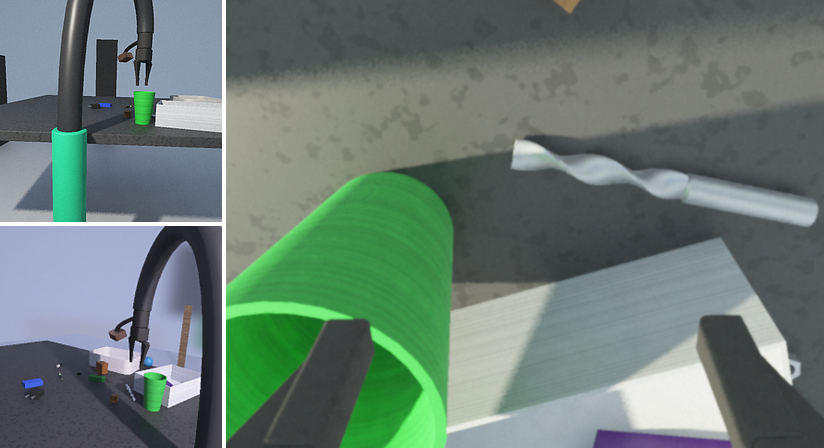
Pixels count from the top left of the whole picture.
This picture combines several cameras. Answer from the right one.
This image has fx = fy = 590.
**Please compare the spot at pixel 500,324 and the cup @ 325,275 and say which is nearer to the camera.
1. the cup @ 325,275 2. the spot at pixel 500,324**
1

**Guess how far the spot at pixel 399,440 is from the lens.
1. 27.5 cm 2. 12.5 cm 3. 8.4 cm 4. 18.5 cm**
4

**Identify whichever of the spot at pixel 337,25 and the spot at pixel 263,295 lies farther from the camera.
1. the spot at pixel 263,295 2. the spot at pixel 337,25**
2

**Give an estimate of the distance between the spot at pixel 399,440 and the cup @ 325,275.
1. 6.4 cm 2. 3.0 cm**
1

**depth of the spot at pixel 768,135
1. 23.5 cm 2. 51.2 cm**
1

